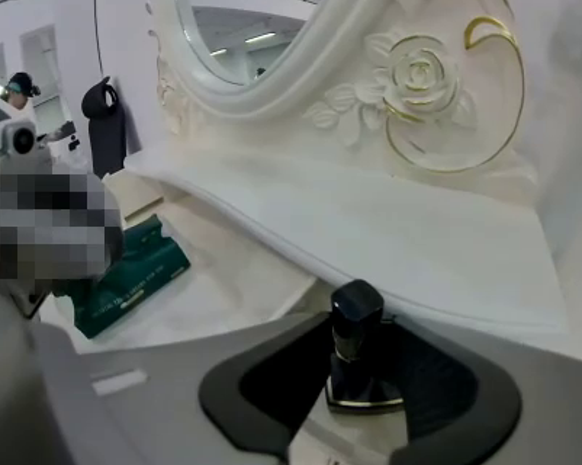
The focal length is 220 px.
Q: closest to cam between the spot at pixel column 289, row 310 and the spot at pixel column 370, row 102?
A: The spot at pixel column 289, row 310, by the look of it.
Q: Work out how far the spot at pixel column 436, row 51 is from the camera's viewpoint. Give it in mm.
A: Approximately 102 millimeters.
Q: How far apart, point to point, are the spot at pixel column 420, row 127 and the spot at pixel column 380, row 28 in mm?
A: Best guess: 93 millimeters.
